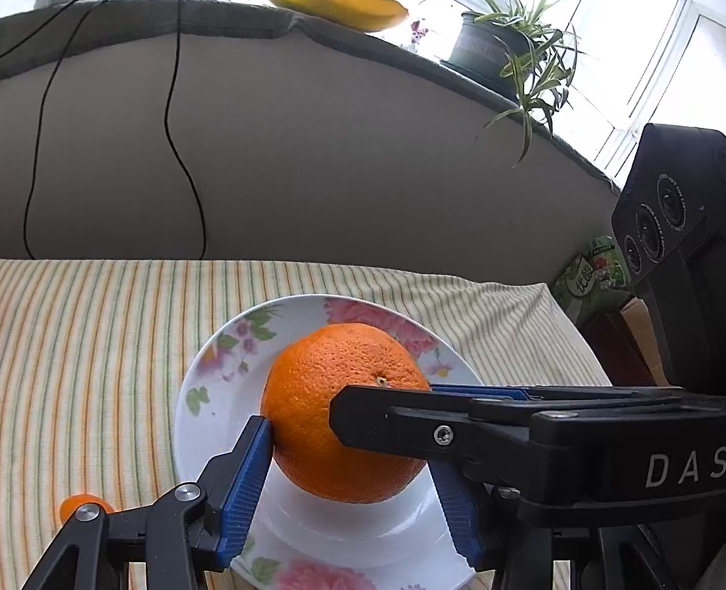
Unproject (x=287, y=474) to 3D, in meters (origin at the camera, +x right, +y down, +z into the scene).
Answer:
(-0.027, 0.064, 0.115)

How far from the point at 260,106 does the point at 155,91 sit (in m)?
0.114

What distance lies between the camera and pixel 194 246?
16.80 inches

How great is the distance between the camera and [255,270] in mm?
262

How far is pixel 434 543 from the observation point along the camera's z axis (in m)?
0.139

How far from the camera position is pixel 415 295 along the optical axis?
12.08 inches

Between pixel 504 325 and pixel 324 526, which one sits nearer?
pixel 324 526

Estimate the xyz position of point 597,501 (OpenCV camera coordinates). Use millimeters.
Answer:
(41, 34, 44)

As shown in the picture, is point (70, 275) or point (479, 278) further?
point (479, 278)

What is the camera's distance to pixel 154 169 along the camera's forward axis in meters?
0.331

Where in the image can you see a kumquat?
(80, 505)

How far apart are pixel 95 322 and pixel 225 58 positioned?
27.6cm

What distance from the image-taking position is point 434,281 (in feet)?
1.078

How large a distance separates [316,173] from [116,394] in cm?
34.0

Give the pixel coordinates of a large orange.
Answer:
[332,388]

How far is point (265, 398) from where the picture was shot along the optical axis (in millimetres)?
121

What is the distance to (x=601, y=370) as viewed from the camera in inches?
13.29

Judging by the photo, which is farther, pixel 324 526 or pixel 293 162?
pixel 293 162

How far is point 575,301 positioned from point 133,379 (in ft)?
2.785

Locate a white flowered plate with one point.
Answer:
(206, 374)
